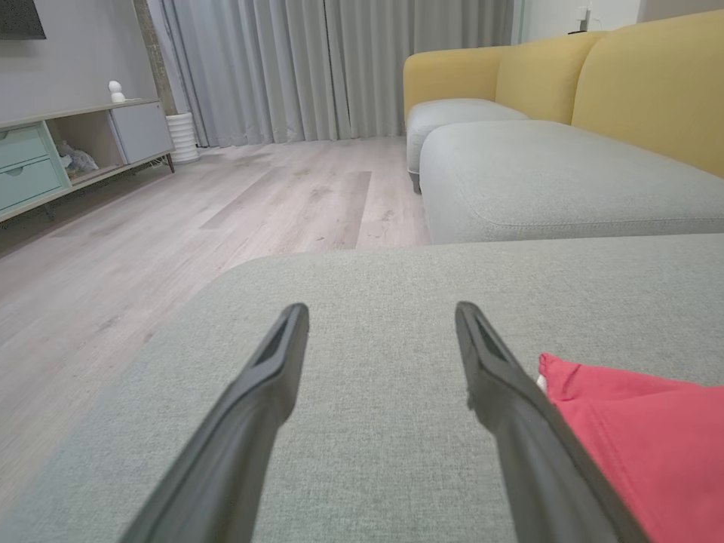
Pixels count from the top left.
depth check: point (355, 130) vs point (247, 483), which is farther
point (355, 130)
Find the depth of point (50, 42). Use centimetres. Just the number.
212.6
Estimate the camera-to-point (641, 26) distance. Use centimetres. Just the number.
110.1
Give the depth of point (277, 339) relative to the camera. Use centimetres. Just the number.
9.2
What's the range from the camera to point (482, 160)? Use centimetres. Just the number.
87.4
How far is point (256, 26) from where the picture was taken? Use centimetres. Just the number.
322.9
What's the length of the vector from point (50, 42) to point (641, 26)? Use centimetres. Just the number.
288.9
